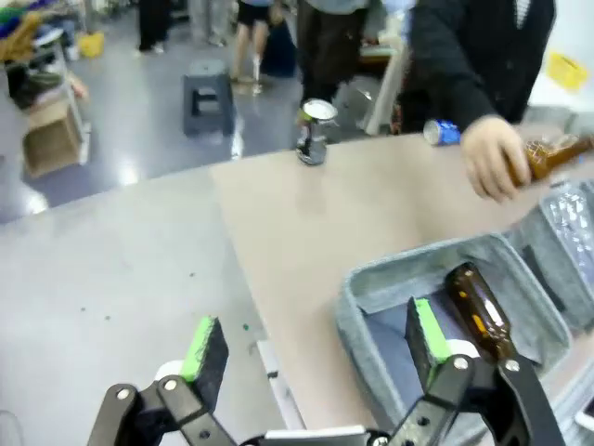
The photo places the Bottle basket seen at (x=372, y=287) at a depth of 0.420 m.
The slim silvery can seen at (x=316, y=132) has a depth from the camera of 0.550 m.
Between the point at (x=36, y=194) and the point at (x=198, y=395), the one more in the foreground is the point at (x=198, y=395).
Along the optical axis, the point at (x=82, y=360) is offset behind the point at (x=467, y=229) by 0.509 m.
The camera is separated from the point at (x=41, y=239) by 1.384 m.
Looking through the camera, the point at (x=170, y=76) is about 2.584 m away.
The z-distance from the camera to the point at (x=472, y=32) is 0.675 m.
The distance of the Bottle basket seen at (x=372, y=287) from the point at (x=41, y=239) is about 1.722 m.
